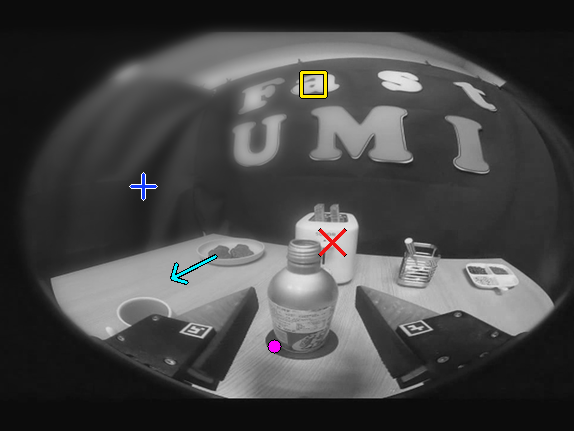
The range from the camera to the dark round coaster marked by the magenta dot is 214 mm.
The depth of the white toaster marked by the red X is 383 mm.
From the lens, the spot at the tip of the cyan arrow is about 402 mm away.
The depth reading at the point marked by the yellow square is 663 mm.
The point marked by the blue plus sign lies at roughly 704 mm from the camera.
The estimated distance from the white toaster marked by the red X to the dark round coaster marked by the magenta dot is 249 mm.
